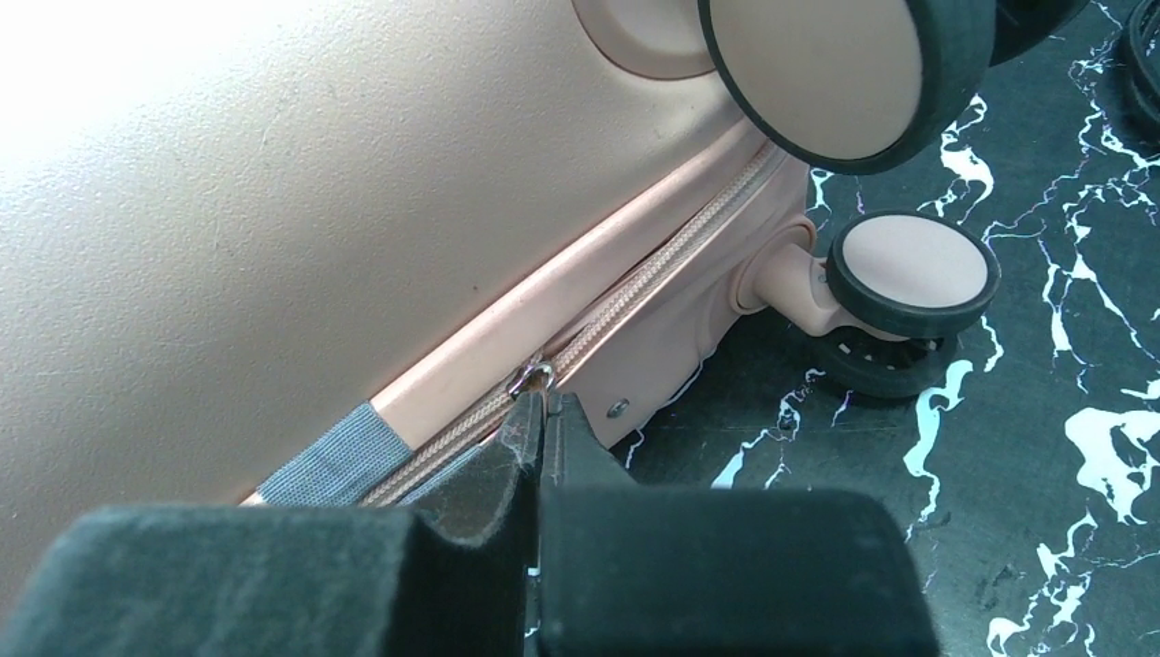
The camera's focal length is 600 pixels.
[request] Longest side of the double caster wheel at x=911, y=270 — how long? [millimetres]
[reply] ~70 mm
